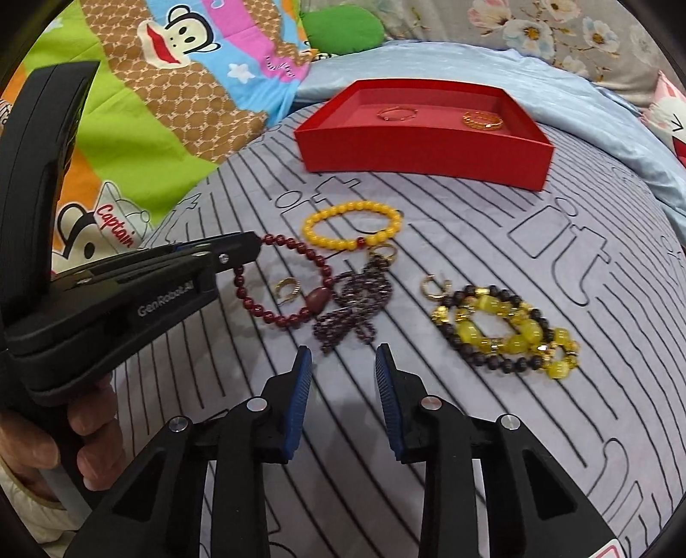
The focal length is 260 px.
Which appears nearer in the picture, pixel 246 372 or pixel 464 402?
pixel 464 402

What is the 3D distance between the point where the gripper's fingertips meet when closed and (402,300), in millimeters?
53

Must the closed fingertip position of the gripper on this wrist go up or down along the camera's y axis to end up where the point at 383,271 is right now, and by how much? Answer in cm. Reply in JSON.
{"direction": "up", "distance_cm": 4.8}

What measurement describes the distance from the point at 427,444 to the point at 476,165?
0.220 m

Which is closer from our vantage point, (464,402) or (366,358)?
(464,402)

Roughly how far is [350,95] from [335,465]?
0.438 metres

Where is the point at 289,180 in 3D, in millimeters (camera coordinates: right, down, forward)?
(-58, -115, 261)

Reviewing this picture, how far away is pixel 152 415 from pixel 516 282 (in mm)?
266

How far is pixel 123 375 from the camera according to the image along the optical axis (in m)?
0.158

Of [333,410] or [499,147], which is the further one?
[499,147]

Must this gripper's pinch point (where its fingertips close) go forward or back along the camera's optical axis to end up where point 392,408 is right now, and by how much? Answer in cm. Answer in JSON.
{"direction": "back", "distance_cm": 4.8}

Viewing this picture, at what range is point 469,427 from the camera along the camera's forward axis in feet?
0.211

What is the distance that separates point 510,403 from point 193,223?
0.318 m

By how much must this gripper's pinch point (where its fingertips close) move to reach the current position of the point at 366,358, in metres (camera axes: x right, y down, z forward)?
(0.011, 0.001, 0.012)

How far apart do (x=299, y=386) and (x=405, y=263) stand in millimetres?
112

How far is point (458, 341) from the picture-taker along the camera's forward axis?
0.133 metres

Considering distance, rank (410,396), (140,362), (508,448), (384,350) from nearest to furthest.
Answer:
(508,448) < (410,396) < (384,350) < (140,362)

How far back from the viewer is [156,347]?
170 mm

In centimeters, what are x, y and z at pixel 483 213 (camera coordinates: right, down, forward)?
(11.0, -6.0, 18.4)

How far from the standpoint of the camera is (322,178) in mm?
250

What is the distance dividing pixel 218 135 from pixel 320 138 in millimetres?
287

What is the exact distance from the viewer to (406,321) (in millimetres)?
149

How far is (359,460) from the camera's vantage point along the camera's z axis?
0.360 feet

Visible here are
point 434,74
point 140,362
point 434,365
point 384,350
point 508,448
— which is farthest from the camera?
point 434,74

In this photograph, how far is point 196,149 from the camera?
355mm

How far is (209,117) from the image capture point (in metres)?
0.359

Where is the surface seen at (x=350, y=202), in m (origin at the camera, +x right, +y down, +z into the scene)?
(0.005, -0.070, 0.209)
